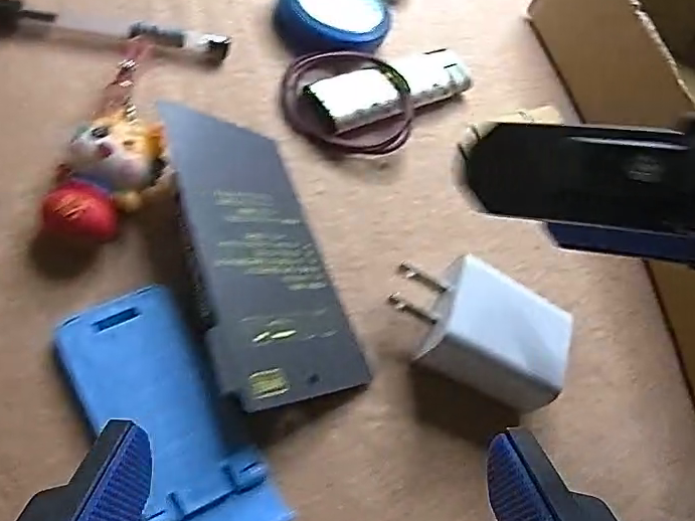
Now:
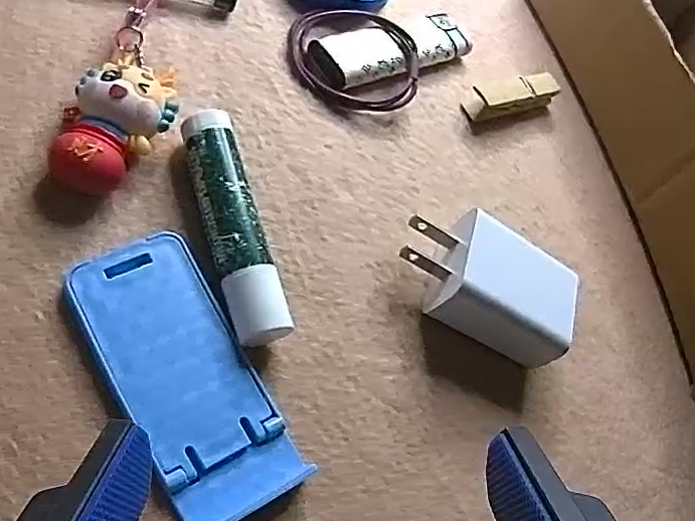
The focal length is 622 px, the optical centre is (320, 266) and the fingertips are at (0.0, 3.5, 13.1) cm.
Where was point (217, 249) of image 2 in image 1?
[203, 302]
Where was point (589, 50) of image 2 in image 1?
[597, 79]
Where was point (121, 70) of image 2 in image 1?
[110, 127]
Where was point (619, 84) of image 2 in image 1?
[626, 114]
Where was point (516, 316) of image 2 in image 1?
[503, 363]
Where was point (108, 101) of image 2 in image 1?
[95, 158]
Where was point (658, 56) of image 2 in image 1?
[662, 83]
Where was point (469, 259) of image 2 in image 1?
[455, 307]
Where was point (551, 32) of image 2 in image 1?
[559, 62]
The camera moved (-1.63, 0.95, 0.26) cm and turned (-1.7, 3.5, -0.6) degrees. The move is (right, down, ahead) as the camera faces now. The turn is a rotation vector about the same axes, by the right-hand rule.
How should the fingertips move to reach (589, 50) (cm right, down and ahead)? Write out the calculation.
Same point in image 1: (597, 79)
Lens distortion: too large to triangulate
Estimated depth ≈ 28.2 cm
Right of the camera ≈ 13.8 cm
Down from the camera ≈ -11.0 cm
From the fingertips = (right, down, depth) − fingertips = (13.8, -11.0, 28.2) − (0.0, 3.5, 13.1) = (13.8, -14.5, 15.1) cm
If I closed now, would that point be between the fingertips? no
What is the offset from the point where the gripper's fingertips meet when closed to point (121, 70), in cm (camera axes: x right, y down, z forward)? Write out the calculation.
Same point in image 1: (110, 127)
Lens distortion: large, but it mostly cancels out here
Corrected for the turn = (110, 127) rotated by (1.7, -3.5, 0.6) degrees = (67, 102)
Disparity in x = 67 − 121 = -54 px
Pixels from centre = 67 − 320 = -253 px
Depth = (focal length × move right − pixels from centre × move ahead) / disparity = (622 × (-1.63) − (-253) × 0.26) / (-54) = (-1013.86 − (-65.78)) / (-54) = -948.08 / (-54) = 17.6 cm
Right of the camera ≈ -6.0 cm
Down from the camera ≈ -5.9 cm
From the fingertips = (right, down, depth) − fingertips = (-6.0, -5.9, 17.6) − (0.0, 3.5, 13.1) = (-6.0, -9.4, 4.5) cm
If I closed now, would that point be between the fingertips? no
